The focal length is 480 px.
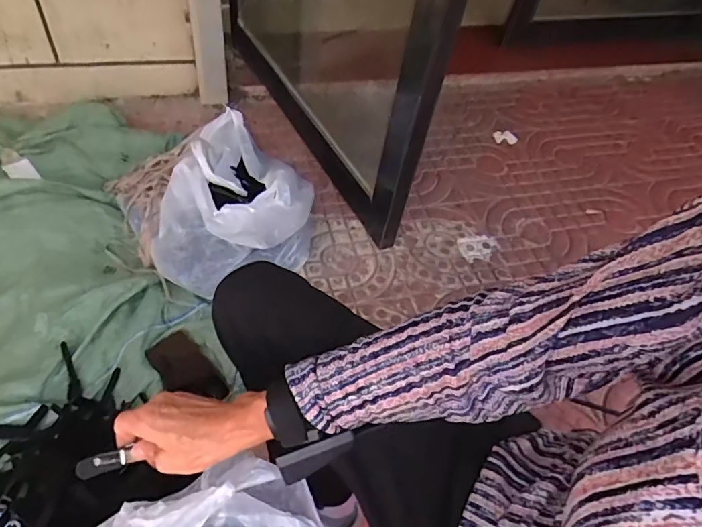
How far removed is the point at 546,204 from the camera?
139.8cm

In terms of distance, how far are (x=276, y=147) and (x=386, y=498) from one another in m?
1.121

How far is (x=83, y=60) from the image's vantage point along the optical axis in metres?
1.210

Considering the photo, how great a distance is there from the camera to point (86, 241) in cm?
97.5

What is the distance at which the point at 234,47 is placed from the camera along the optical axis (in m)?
1.467

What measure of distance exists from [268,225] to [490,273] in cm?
55.9

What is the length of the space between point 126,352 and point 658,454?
0.815 metres

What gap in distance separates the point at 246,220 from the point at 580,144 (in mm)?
1316

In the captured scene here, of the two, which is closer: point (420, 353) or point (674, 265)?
point (674, 265)

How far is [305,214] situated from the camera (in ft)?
3.269

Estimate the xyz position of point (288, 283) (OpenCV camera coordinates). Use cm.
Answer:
(-6.7, 2.2, 50.5)

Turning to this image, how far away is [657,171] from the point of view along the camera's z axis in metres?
1.649

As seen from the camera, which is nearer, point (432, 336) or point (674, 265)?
point (674, 265)

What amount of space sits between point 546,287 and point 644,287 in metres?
0.066

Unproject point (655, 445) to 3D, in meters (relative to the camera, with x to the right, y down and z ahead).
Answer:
(0.135, 0.081, 0.221)

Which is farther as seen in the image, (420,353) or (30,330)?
(30,330)

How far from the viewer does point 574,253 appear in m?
1.257

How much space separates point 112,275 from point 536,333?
2.963 ft

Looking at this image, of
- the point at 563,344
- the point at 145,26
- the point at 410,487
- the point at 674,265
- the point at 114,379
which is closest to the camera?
the point at 674,265

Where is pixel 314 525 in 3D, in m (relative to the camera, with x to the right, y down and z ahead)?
(-0.034, 0.243, 0.443)

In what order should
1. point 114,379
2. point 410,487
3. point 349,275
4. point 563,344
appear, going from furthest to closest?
point 349,275 > point 114,379 > point 410,487 > point 563,344

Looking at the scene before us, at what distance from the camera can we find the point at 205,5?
1.162m

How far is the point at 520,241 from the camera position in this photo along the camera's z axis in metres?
1.250
